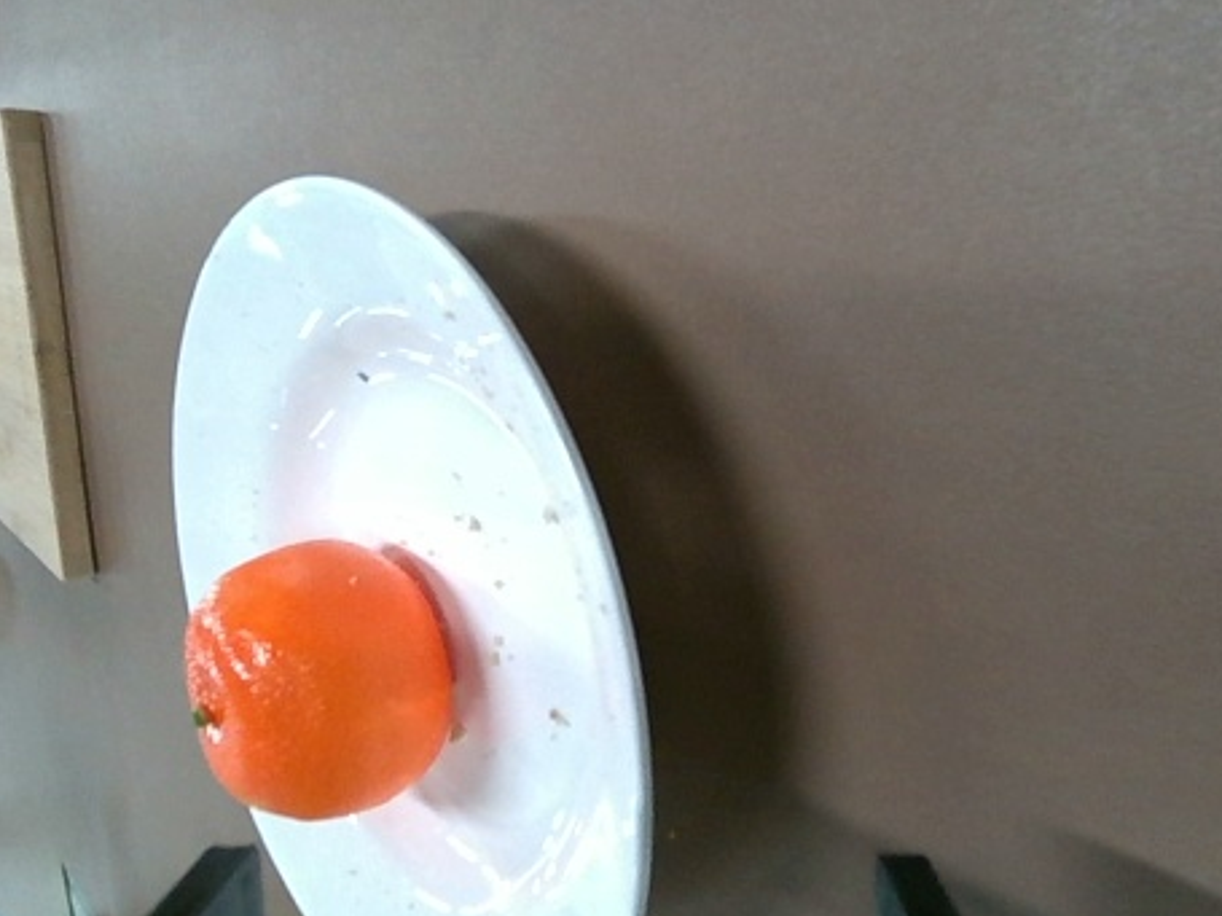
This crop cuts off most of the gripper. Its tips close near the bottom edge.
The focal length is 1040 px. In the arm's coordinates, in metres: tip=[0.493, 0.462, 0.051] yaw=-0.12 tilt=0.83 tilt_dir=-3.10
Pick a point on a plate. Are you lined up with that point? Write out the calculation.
Plate: at (361, 398)
Going straight down, the gripper lands at: (800, 759)
Error right in the image ≈ -0.142 m
Error up in the image ≈ 0.058 m
Image right, in the arm's axes = (cos(yaw), sin(yaw)) = (cos(-0.12), sin(-0.12)) = (0.993, -0.120)
Image up, in the arm's axes = (-sin(yaw), cos(yaw)) = (0.120, 0.993)
Move = error right × image right + error up × image up = -0.142 × (0.993, -0.120) + 0.058 × (0.120, 0.993) = (-0.134, 0.075) m
New position = tip + move = (0.493, 0.462) + (-0.134, 0.075) = (0.359, 0.537) m
Distance to move = √((-0.134)² + 0.075²) = 0.154 m
Lined up (within 0.02 m)? 0.154 ≥ 0.02, so no
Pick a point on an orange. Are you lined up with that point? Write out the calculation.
Orange: at (320, 680)
Going straight down, the gripper lands at: (800, 759)
Error right in the image ≈ -0.106 m
Error up in the image ≈ -0.002 m
Image right, in the arm's axes = (cos(yaw), sin(yaw)) = (cos(-0.12), sin(-0.12)) = (0.993, -0.120)
Image up, in the arm's axes = (-sin(yaw), cos(yaw)) = (0.120, 0.993)
Move = error right × image right + error up × image up = -0.106 × (0.993, -0.120) + (-0.002) × (0.120, 0.993) = (-0.105, 0.011) m
New position = tip + move = (0.493, 0.462) + (-0.105, 0.011) = (0.388, 0.473) m
Distance to move = √((-0.105)² + 0.011²) = 0.106 m
Lined up (within 0.02 m)? 0.106 ≥ 0.02, so no
